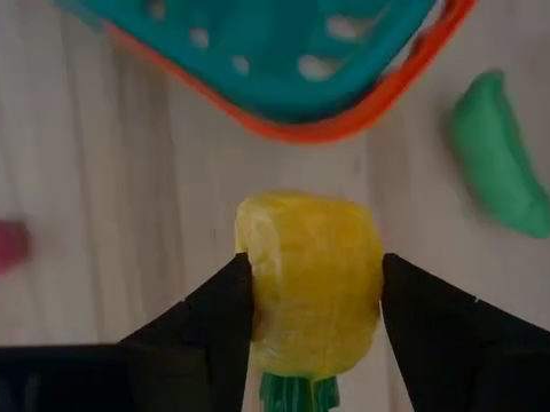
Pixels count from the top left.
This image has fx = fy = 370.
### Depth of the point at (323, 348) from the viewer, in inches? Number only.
3.9

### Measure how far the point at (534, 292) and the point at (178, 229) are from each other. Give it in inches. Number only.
8.8

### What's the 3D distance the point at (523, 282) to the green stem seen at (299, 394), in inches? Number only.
7.6

